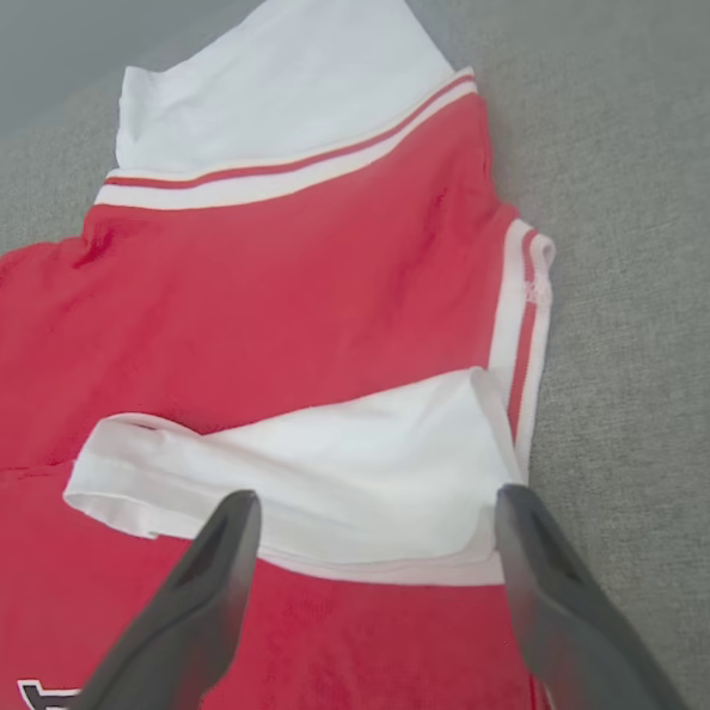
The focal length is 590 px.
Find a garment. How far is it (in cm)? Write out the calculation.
Pixel: (378, 471)
Edge pixels: (71, 477), (520, 477)
Size in the image = 520 - 71 = 449 px
Real size ~ 13.0 cm
Depth = focal length * real size / size in the image = 590 * 13.0 / 449 = 17.1 cm
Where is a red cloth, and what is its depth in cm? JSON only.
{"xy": [213, 318], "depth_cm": 21.8}
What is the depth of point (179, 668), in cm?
7.3
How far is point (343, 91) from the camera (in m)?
0.22
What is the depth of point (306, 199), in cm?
21.0
